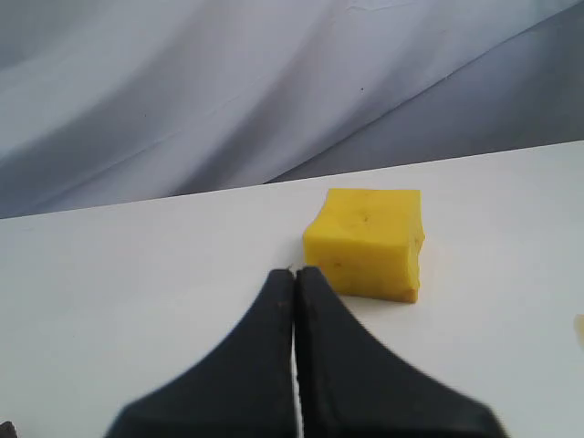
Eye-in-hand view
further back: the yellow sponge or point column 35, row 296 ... point column 35, row 296
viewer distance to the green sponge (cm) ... not found
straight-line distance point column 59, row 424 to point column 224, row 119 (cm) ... 73
